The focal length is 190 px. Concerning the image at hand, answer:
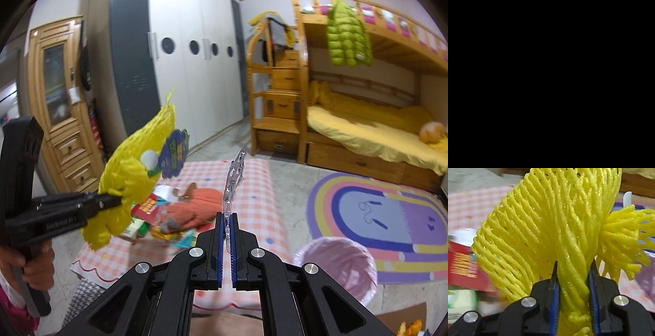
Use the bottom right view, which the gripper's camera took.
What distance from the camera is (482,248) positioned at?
5.43 inches

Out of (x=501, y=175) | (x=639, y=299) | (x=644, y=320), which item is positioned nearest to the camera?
(x=644, y=320)

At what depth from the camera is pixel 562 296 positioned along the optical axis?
96 millimetres

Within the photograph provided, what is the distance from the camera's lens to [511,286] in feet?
0.423

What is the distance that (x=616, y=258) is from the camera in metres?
0.103

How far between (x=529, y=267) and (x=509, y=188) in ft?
1.358

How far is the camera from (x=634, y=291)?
1.021 feet

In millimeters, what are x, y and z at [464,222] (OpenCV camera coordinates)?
(-192, -56, 374)

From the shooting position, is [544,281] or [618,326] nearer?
[618,326]

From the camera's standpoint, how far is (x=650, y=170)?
1250 millimetres

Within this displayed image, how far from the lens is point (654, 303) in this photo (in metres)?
0.615

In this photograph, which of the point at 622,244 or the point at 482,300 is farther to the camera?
the point at 482,300

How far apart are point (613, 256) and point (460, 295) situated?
22.2 centimetres

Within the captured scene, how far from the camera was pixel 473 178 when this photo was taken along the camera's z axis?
132.4 centimetres

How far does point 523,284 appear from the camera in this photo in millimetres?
132

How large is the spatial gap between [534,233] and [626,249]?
0.199 feet

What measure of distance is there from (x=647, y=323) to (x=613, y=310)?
0.056ft

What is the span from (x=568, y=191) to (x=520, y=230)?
0.047 metres

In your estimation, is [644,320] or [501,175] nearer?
[644,320]

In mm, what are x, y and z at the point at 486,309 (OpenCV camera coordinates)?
(-98, 87, 259)

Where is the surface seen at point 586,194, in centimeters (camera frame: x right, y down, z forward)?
(1.9, -3.1, 9.7)

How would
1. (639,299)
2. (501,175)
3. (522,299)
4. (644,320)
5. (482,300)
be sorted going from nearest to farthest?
(644,320) → (522,299) → (482,300) → (639,299) → (501,175)
